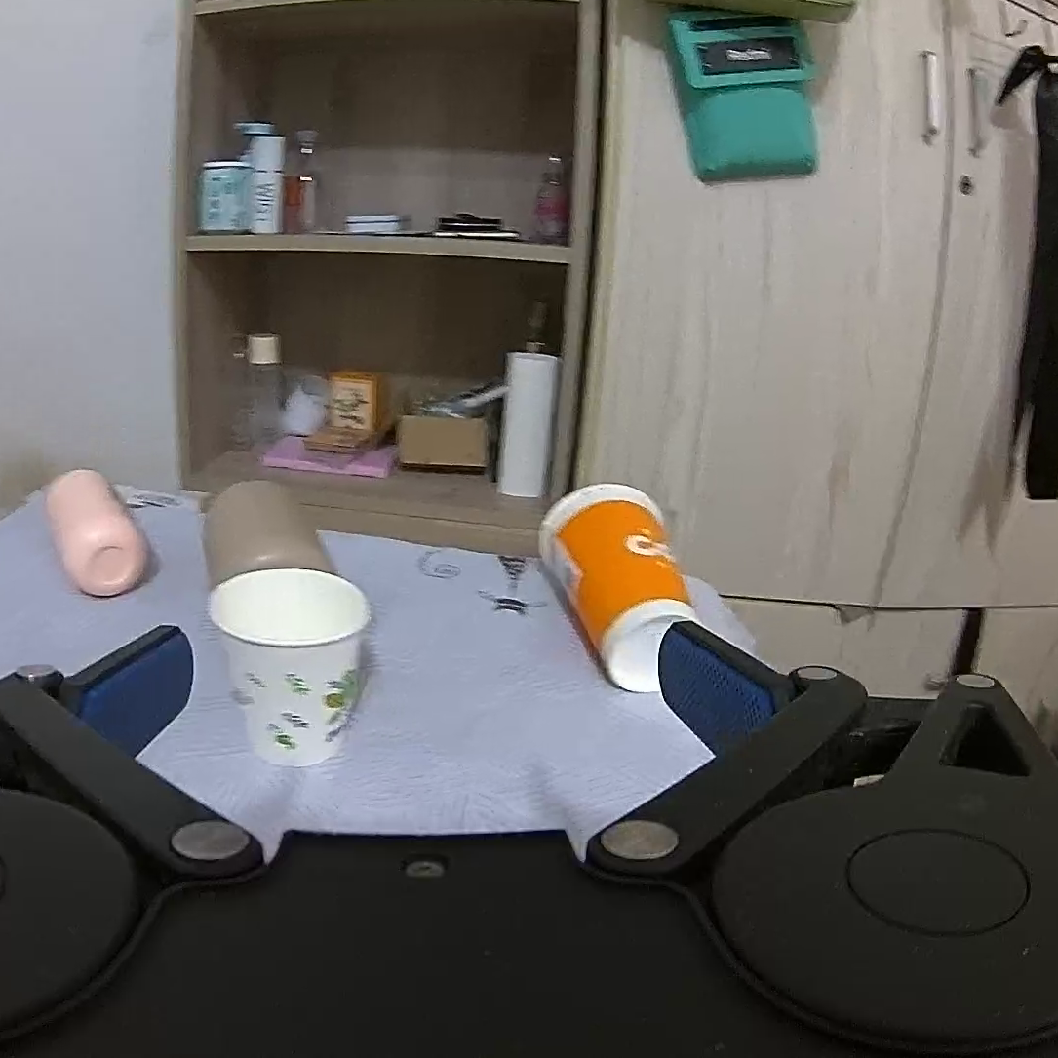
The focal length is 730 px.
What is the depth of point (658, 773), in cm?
33.5
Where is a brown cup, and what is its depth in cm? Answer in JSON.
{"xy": [255, 528], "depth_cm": 43.1}
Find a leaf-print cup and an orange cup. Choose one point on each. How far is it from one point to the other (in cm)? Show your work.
Leaf-print cup: at (277, 685), depth ≈ 31.2 cm
Orange cup: at (603, 540), depth ≈ 45.5 cm
Gap in the image plane ≈ 18.8 cm
Depth gap = 45.5 − 31.2 = 14.3 cm
Total distance = √(gap in the image plane² + depth gap²) = √(18.8² + 14.3²) = 23.6 cm
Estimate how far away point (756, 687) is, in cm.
9.5
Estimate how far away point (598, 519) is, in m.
0.471
